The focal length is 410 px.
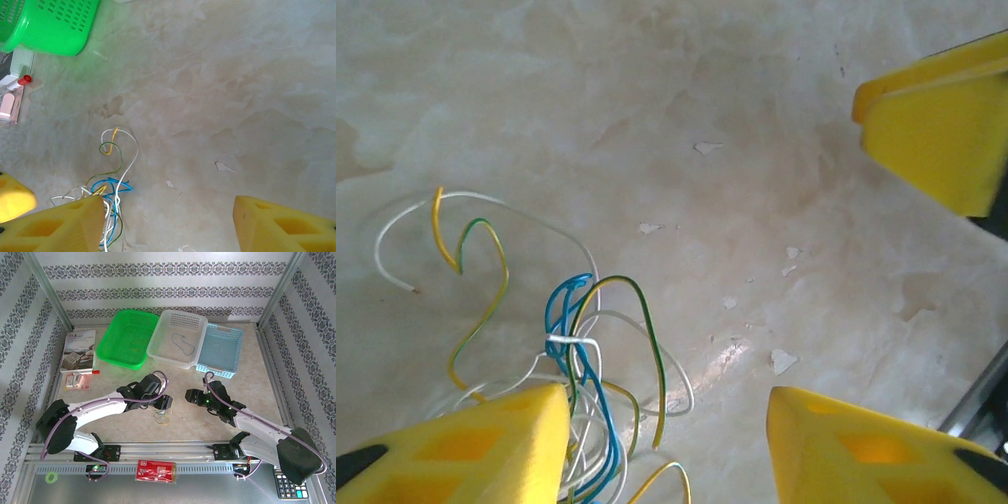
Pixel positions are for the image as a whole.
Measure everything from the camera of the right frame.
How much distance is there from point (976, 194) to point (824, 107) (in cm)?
16.6

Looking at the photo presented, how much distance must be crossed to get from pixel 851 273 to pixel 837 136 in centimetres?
8.1

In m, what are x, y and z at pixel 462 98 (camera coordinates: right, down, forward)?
(-0.082, -0.063, 0.166)

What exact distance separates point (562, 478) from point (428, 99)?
0.521 feet

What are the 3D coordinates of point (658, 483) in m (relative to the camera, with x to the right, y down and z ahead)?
(-0.003, 0.100, 0.180)

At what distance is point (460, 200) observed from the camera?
0.530 feet

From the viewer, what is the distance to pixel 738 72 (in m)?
0.219

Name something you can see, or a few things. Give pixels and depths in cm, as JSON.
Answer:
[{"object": "desk", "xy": [756, 157], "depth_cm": 21.8}]

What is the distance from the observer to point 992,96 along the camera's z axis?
0.087m

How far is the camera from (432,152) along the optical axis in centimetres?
16.0

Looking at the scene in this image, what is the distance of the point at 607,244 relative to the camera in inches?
7.19

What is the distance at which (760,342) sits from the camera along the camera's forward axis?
0.207 m

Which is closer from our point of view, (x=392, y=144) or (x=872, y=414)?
(x=872, y=414)

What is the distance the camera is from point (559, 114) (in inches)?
7.10

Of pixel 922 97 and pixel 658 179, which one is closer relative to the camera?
pixel 922 97

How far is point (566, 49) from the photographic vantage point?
0.605 ft

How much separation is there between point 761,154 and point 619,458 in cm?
16.3

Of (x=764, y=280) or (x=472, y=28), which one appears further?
(x=764, y=280)
